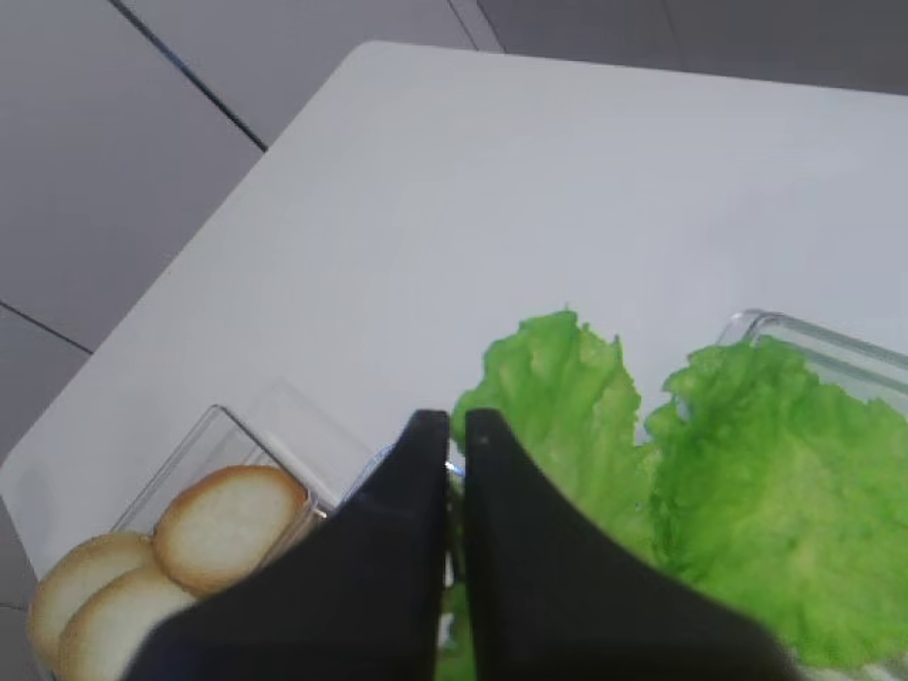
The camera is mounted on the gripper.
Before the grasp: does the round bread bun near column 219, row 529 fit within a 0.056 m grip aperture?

No

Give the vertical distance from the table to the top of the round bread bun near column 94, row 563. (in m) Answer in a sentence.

Its top is 0.073 m up.

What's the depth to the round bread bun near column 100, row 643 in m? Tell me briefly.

Somewhere near 0.405 m.

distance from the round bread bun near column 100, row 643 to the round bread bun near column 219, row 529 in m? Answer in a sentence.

I'd say 0.088 m.

